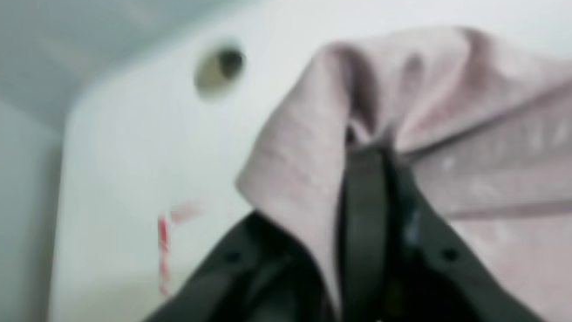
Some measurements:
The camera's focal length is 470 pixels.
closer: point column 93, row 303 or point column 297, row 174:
point column 297, row 174
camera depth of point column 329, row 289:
3.6in
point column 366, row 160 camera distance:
4.2in
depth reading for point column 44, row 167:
27.2in
